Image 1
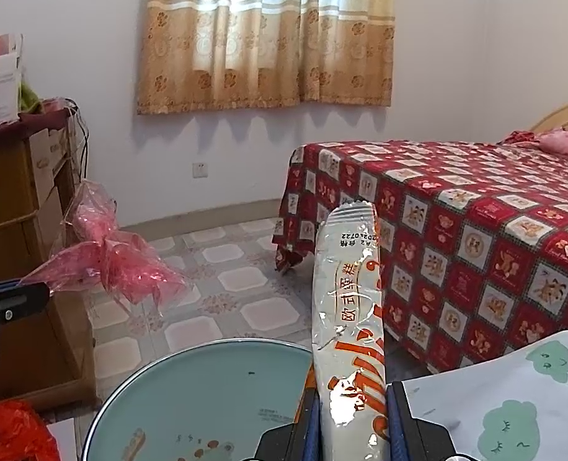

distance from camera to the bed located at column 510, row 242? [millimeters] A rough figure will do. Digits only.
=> 627
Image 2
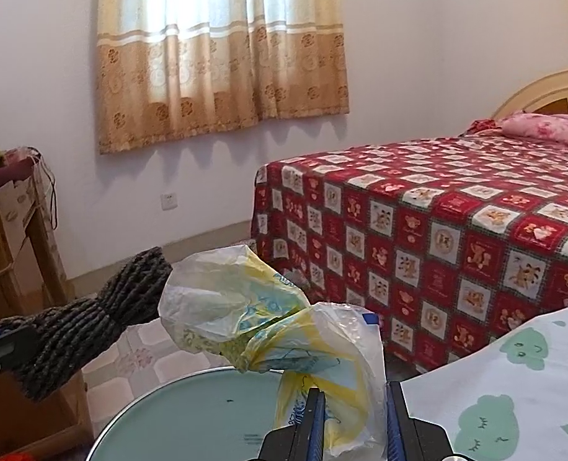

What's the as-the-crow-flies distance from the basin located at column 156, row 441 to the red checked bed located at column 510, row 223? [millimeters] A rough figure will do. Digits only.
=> 643
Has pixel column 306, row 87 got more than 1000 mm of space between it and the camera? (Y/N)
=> Y
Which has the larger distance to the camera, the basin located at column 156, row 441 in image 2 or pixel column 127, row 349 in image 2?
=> pixel column 127, row 349 in image 2
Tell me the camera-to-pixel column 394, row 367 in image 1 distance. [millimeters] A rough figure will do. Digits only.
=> 1089
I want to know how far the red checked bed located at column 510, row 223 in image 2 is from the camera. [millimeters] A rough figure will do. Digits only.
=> 605
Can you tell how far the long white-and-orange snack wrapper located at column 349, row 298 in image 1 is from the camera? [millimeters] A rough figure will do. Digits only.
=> 136
